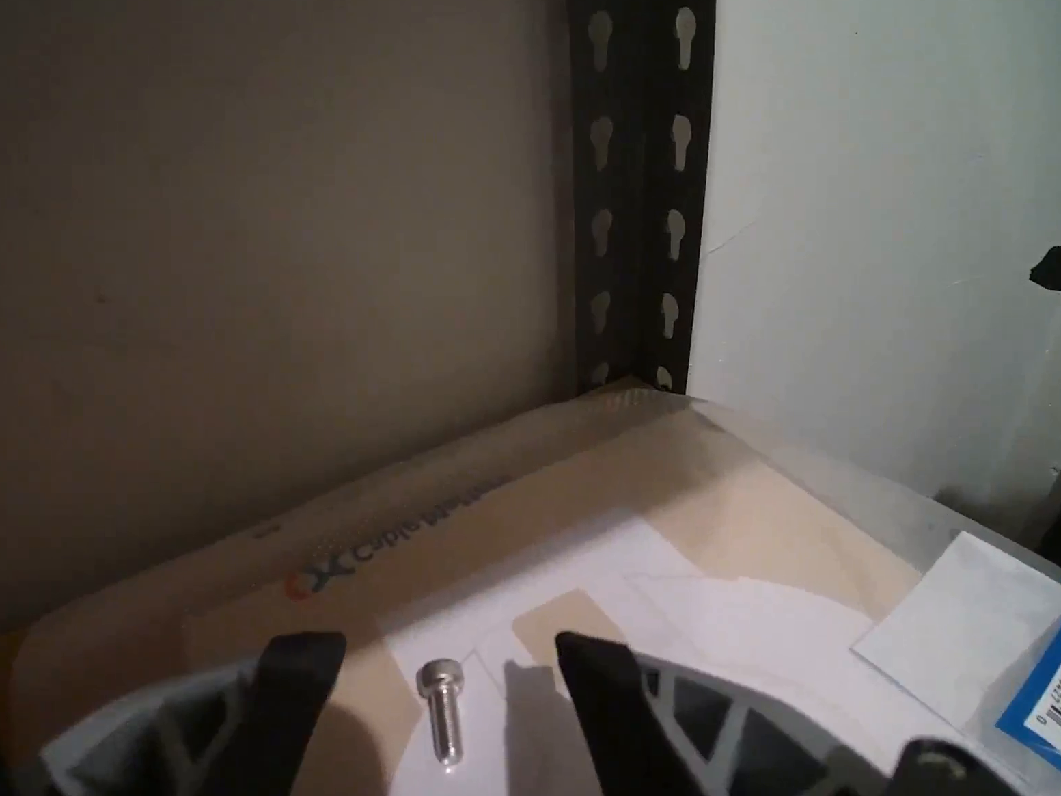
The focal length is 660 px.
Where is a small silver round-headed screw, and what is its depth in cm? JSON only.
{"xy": [444, 709], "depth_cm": 15.0}
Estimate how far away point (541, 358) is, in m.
0.316
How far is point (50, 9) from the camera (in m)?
0.162
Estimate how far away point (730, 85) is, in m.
0.287
